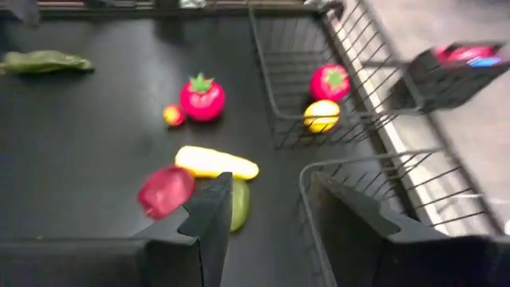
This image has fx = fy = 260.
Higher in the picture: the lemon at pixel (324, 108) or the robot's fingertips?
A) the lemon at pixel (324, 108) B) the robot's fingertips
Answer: A
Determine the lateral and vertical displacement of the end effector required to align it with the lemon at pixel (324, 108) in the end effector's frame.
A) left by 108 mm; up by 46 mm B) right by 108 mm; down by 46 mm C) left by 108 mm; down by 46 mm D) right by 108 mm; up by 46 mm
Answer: B
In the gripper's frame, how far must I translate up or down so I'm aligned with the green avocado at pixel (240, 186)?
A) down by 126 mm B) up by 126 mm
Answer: A
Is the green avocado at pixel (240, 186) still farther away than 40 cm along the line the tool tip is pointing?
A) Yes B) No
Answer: B
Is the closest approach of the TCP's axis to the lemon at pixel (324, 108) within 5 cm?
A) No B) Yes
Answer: A
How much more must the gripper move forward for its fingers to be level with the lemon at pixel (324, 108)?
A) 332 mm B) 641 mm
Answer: A
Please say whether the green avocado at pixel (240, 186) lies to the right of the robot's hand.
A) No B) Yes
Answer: A
